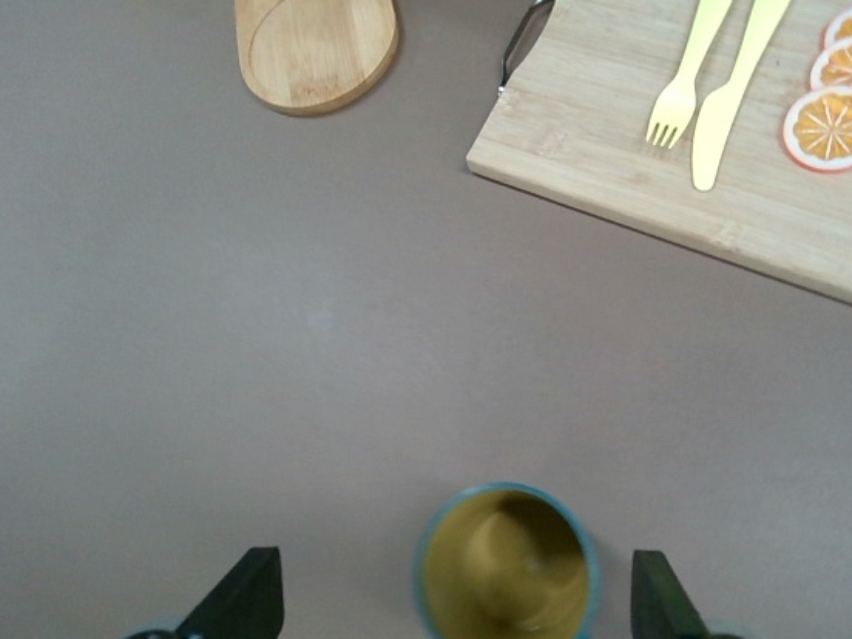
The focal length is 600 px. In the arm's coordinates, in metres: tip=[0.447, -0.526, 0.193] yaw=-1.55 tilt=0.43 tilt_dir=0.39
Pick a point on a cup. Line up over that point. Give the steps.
Cup: at (503, 582)
Spot straight below the gripper: (534, 566)
Error right in the picture: about -0.018 m
Error up in the picture: about -0.009 m
Picture right, in the arm's axes = (cos(yaw), sin(yaw)) = (cos(-1.55), sin(-1.55)) = (0.021, -1.000)
Picture up, in the arm's axes = (-sin(yaw), cos(yaw)) = (1.000, 0.021)
Move = error right * picture right + error up * picture up = -0.018 * (0.021, -1.000) + (-0.009) * (1.000, 0.021) = (-0.009, 0.018) m
Target = tip + move = (0.447, -0.526) + (-0.009, 0.018) = (0.438, -0.508) m
Distance to move = sqrt((-0.009)^2 + 0.018^2) = 0.02012 m
Lined up to begin with (within 0.02 m)? 0.02012 >= 0.02, so no
